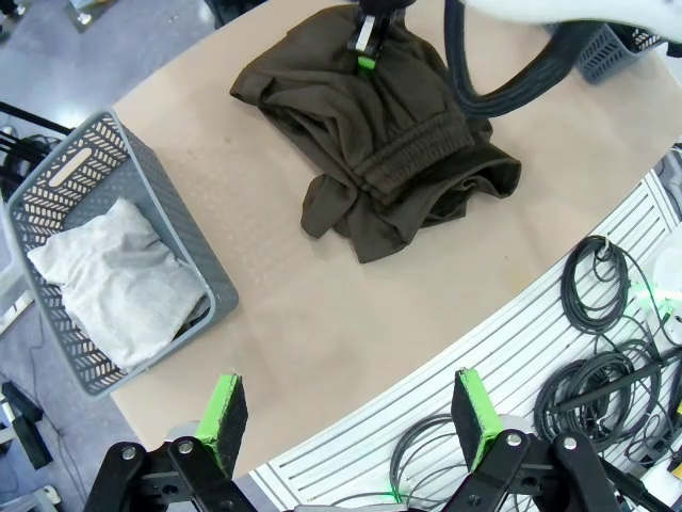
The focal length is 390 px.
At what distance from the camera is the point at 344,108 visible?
43.6 centimetres

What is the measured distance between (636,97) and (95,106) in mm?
1978

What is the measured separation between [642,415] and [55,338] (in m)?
1.066

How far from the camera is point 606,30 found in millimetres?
392

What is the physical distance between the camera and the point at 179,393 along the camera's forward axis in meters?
0.496

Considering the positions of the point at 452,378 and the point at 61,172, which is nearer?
the point at 61,172

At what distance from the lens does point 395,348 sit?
0.493m

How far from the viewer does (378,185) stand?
0.445 meters

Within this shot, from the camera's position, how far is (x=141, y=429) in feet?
1.617

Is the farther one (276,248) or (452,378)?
(452,378)

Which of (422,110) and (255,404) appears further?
(255,404)

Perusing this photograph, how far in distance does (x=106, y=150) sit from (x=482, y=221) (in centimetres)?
53.4

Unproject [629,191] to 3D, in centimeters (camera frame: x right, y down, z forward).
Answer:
(47.3, -10.9, 49.7)

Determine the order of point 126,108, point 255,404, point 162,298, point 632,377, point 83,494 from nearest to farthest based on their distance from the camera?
point 162,298 → point 255,404 → point 126,108 → point 632,377 → point 83,494

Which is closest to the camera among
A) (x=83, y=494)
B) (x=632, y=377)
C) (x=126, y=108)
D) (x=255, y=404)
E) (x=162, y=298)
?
(x=162, y=298)

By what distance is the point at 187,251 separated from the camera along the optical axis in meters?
0.384

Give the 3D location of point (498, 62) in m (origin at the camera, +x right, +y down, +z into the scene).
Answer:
(0.248, -0.306, 0.513)

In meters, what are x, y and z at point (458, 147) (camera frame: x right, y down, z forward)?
(0.142, -0.132, 0.432)

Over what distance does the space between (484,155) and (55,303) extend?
58.4cm

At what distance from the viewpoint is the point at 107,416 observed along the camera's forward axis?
4.497 ft

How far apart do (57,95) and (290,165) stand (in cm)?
182.6

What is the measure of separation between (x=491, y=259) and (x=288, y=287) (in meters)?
0.276

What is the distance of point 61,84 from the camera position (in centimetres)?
147.2
